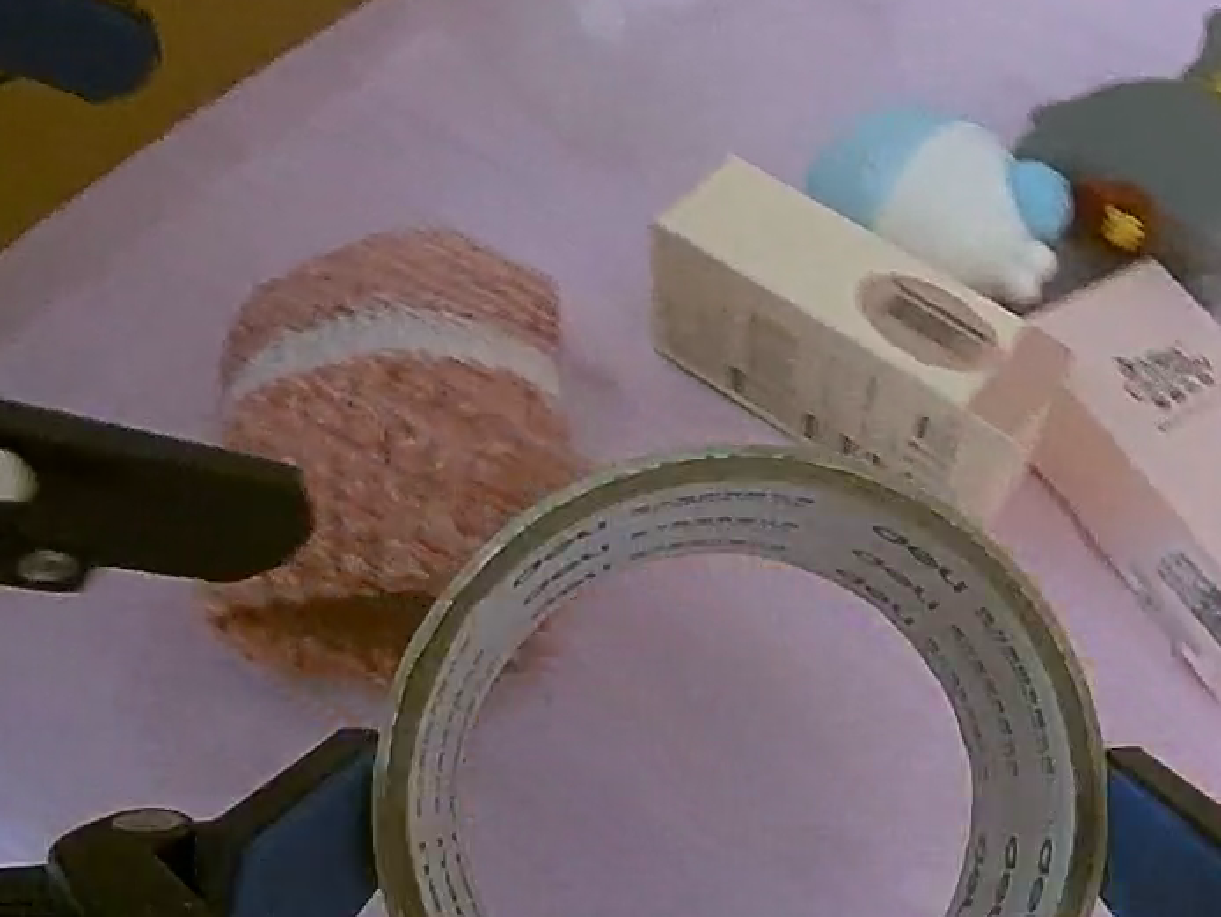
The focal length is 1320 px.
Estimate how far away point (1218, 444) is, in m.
0.229
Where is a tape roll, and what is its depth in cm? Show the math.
Pixel: (940, 579)
Opposite edges: (373, 782), (1104, 782)
Apparent size = 1104 - 373 = 731 px
Physical size ≈ 7.3 cm
Depth = focal length * physical size / apparent size = 1320 * 7.3 / 731 = 13.2 cm
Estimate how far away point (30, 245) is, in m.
0.293
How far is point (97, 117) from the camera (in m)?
0.291
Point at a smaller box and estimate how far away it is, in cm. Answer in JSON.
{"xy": [1174, 451], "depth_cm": 22.8}
